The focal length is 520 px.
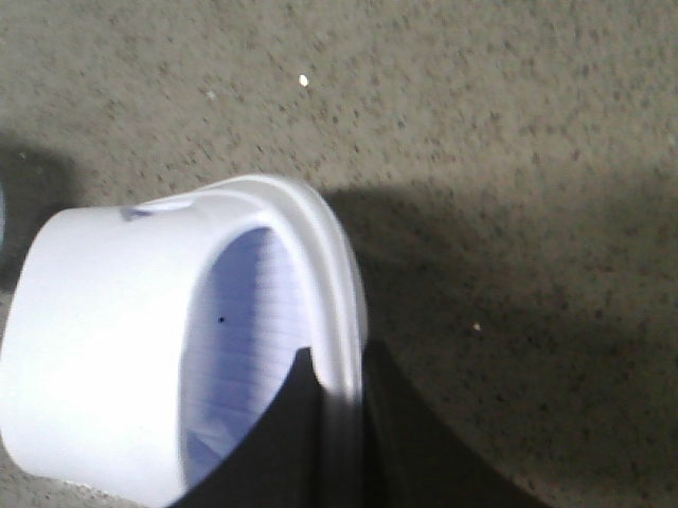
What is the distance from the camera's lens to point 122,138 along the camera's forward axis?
1.011ft

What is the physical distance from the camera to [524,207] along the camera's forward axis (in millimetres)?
195

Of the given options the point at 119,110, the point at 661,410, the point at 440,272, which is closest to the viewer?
the point at 661,410

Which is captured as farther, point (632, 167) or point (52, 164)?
point (52, 164)

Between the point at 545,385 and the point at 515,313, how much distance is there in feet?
0.085

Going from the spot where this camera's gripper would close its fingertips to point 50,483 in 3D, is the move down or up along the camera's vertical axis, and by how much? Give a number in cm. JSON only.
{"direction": "down", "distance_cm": 9.0}

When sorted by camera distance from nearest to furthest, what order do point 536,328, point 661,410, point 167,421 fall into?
point 167,421, point 661,410, point 536,328

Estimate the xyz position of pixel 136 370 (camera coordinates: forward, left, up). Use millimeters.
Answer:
(119, 47, -29)

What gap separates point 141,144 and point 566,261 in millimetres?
235

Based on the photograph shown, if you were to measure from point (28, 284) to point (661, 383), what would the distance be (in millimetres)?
189

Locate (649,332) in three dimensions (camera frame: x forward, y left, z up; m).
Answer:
(0.167, -0.098, -0.029)

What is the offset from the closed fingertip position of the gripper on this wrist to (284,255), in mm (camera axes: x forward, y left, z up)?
(26, 17, 28)

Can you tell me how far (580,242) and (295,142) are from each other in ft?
0.445

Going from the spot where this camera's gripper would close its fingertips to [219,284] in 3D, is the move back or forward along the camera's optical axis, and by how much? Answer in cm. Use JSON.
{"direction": "forward", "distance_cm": 2.8}

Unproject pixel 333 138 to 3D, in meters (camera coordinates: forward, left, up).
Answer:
(0.242, 0.005, 0.049)

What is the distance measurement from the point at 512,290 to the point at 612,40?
102 mm

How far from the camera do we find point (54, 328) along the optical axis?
0.133 metres

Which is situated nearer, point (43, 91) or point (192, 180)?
point (192, 180)

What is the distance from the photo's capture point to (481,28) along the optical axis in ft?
0.729

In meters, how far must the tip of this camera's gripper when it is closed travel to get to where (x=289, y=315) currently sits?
0.032

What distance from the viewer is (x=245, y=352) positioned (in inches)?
5.75

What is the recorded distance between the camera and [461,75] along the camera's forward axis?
0.724ft

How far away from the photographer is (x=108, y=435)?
0.121 m

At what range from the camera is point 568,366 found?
0.573ft

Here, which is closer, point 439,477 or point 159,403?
point 439,477

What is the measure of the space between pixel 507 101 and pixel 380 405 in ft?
0.525

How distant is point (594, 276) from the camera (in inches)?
7.02
